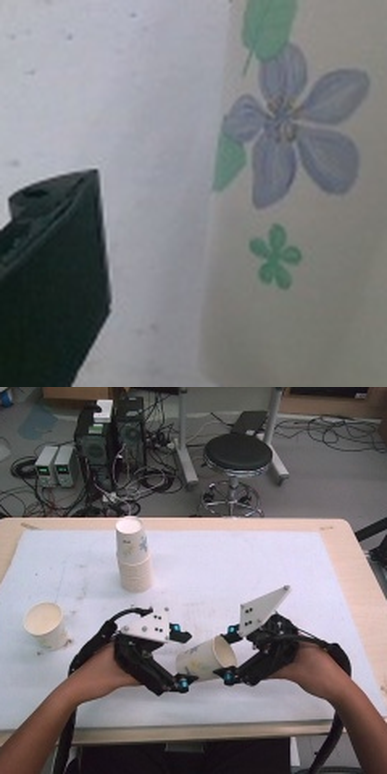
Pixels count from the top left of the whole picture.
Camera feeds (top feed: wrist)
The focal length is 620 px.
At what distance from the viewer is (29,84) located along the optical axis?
0.950ft

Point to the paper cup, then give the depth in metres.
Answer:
(377, 145), 0.085 metres

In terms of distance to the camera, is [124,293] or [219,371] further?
[124,293]

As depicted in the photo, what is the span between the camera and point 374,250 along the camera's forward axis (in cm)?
8.6

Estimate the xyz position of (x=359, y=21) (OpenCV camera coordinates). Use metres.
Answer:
(0.023, -0.024, 0.085)

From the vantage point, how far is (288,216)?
0.294 feet

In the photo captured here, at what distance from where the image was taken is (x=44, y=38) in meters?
0.309

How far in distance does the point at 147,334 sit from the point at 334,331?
130mm

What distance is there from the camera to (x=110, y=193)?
24.8 cm

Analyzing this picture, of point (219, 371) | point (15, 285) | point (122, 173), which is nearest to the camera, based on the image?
point (15, 285)

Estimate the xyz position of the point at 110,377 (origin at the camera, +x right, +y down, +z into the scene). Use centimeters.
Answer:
(-2.6, 5.8, 20.2)

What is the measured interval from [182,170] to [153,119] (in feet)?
0.104

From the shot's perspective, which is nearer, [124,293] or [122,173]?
[124,293]

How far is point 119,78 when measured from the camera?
28.8 centimetres

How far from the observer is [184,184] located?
24.7 cm

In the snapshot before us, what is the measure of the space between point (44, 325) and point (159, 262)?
0.140 metres

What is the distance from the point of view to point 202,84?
28.2 cm

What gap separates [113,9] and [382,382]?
10.65 inches
